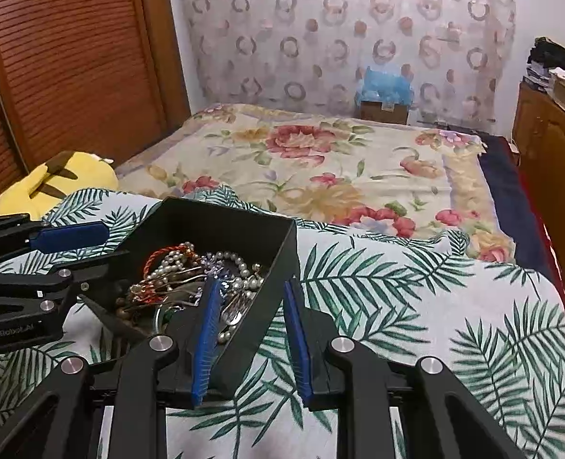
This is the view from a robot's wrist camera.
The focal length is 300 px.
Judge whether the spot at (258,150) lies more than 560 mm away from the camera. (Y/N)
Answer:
Y
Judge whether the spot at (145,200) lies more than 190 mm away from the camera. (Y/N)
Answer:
Y
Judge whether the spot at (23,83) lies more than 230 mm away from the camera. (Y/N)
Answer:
Y
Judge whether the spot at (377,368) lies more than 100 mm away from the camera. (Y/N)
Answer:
N
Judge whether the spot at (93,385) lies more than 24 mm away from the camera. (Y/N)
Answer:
Y
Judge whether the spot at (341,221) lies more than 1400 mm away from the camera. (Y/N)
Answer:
N
